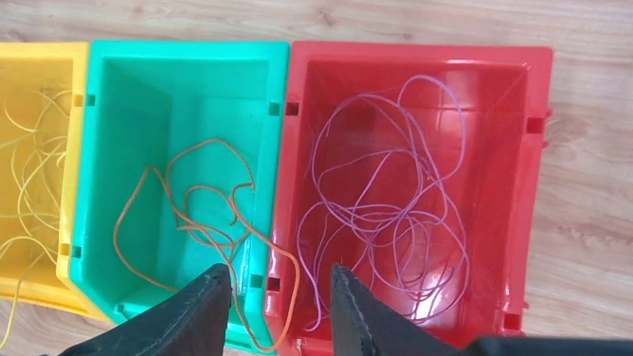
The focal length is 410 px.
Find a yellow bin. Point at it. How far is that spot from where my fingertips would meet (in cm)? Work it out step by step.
Where the fingertips would meet: at (275, 274), depth ≈ 14.9 cm
Yellow bin: at (1, 80), depth ≈ 29.4 cm
Ahead = object depth − fingertip depth = 29.4 − 14.9 = 14.5 cm
Right of the fingertips ≈ -20.6 cm
Down from the fingertips ≈ -12.3 cm
Total distance = √(ahead² + right² + down²) = √(14.5² + (-20.6)² + (-12.3)²) = 28.0 cm
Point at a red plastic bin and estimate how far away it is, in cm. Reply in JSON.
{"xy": [497, 76], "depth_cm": 19.2}
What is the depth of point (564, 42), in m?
0.243
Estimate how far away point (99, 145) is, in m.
0.236
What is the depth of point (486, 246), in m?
0.215
